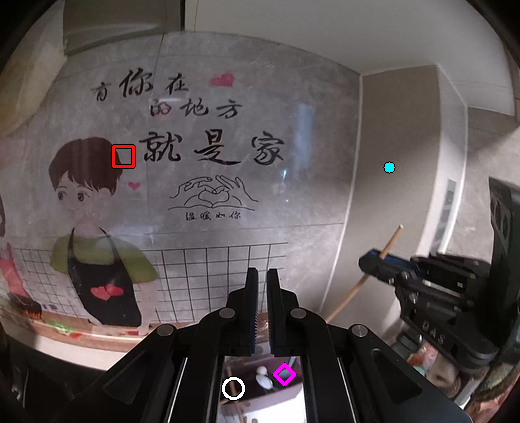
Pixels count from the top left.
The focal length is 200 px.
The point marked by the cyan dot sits 0.307 m from the camera.
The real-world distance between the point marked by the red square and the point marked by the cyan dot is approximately 0.454 m.
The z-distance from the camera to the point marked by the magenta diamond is 0.353 m.
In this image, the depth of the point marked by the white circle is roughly 0.283 m.
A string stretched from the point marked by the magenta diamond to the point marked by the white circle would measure 0.131 m.
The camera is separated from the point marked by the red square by 0.245 m.
